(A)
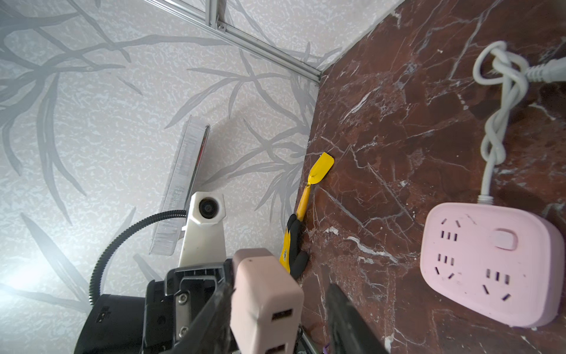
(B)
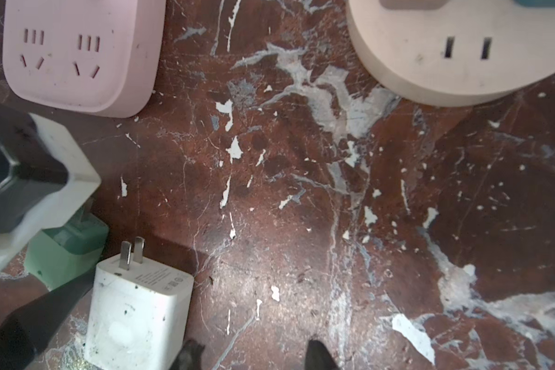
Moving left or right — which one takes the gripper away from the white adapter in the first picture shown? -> left
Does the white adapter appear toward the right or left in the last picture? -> left
